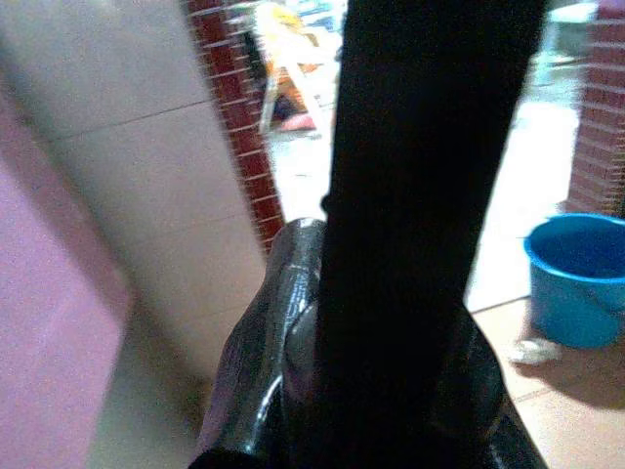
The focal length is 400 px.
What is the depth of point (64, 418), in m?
0.447
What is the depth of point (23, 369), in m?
0.417
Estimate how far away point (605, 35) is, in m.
0.978
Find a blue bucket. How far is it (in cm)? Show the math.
Pixel: (561, 303)
Edges: (574, 214), (574, 346)
Span in pixels = 346 - 214 = 132 px
Physical span: about 33.0 cm
Distance = focal length * physical span / span in pixels = 400 * 33.0 / 132 = 100.0 cm
